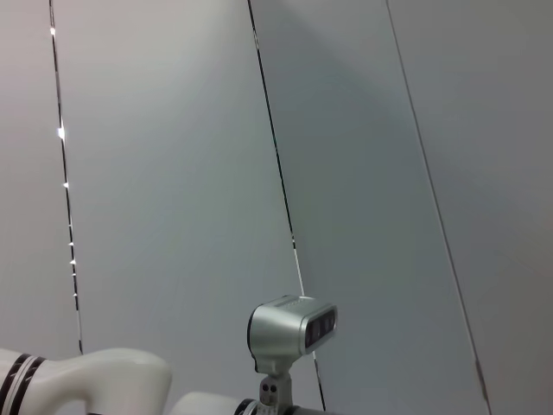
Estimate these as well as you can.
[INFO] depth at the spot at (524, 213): 56.9 cm
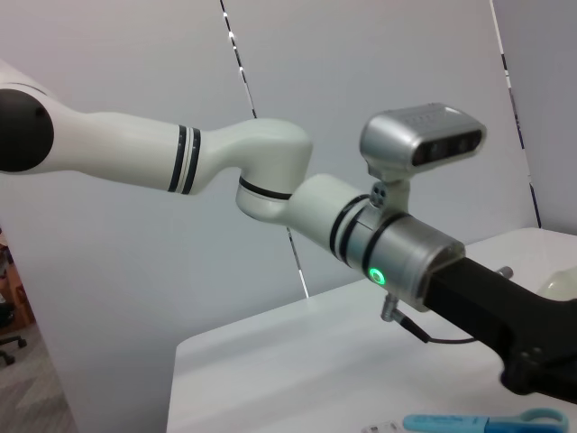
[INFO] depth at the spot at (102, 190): 80.6 cm
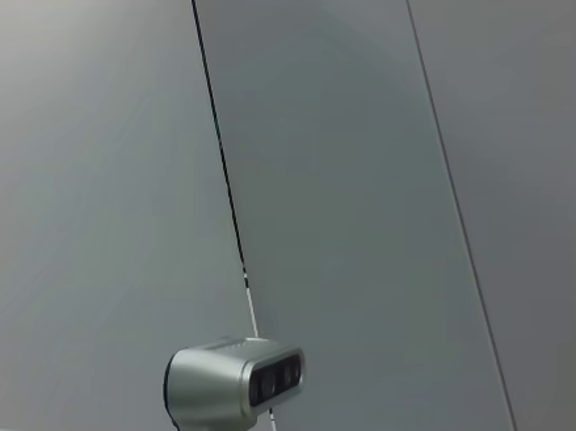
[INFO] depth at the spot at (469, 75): 68.4 cm
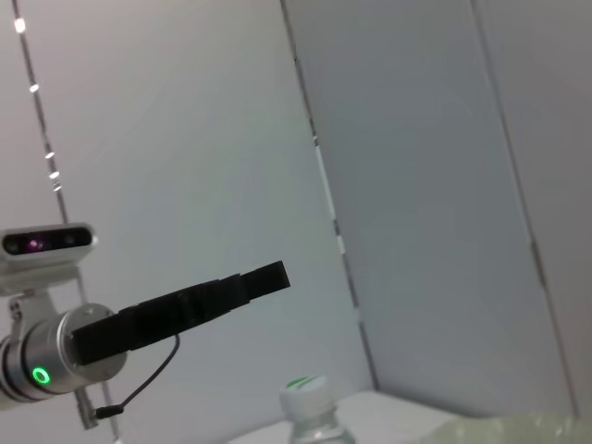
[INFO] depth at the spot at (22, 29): 78.1 cm
